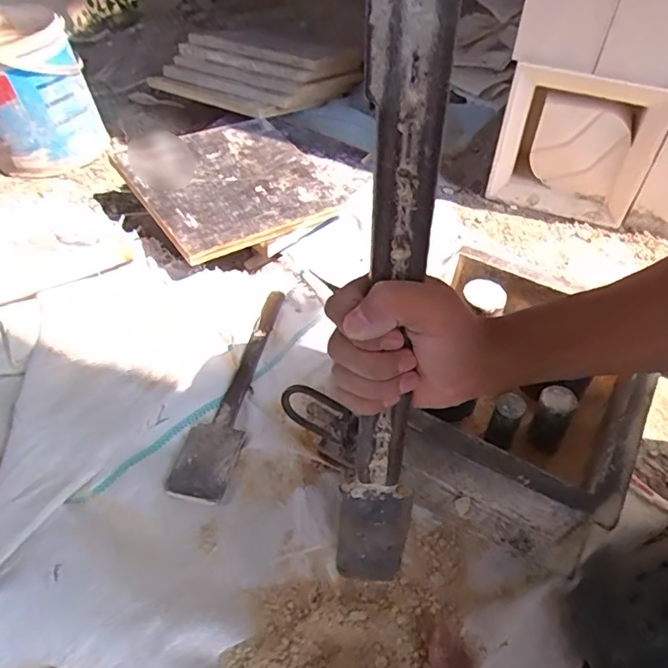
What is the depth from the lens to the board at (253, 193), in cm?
75.7
